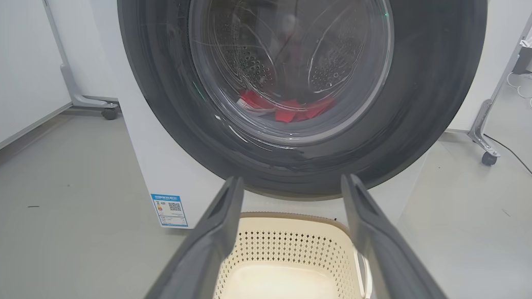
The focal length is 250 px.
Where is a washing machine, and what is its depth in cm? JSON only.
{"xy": [293, 63], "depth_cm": 42.3}
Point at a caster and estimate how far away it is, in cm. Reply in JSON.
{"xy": [489, 159], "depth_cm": 93.3}
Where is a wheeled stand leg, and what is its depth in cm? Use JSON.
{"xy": [475, 133], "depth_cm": 102.7}
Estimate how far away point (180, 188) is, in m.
0.502
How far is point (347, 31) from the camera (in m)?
0.377
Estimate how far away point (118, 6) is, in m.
0.311
